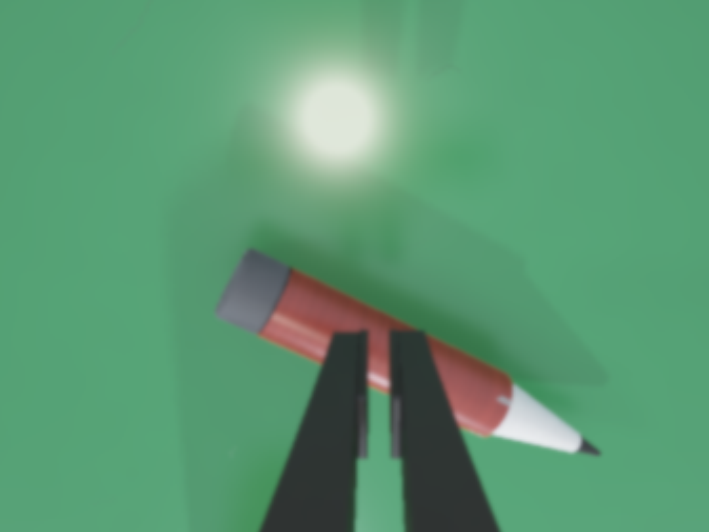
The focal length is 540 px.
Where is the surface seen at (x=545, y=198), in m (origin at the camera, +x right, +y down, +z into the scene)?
(0.045, -0.016, 0.125)

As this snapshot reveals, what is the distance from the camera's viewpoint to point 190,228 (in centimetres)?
13.0

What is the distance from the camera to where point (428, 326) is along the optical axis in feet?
0.468

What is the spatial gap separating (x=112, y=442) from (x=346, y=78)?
0.400 ft

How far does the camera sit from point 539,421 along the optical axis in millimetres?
141

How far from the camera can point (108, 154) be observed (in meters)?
0.121

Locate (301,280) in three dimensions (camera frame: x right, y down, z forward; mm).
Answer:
(-12, 3, 124)

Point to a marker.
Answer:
[320, 310]

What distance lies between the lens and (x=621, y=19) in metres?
0.107

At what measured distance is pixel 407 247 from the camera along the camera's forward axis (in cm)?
13.2

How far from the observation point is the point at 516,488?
17.1 centimetres

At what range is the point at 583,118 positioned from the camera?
11.7 centimetres
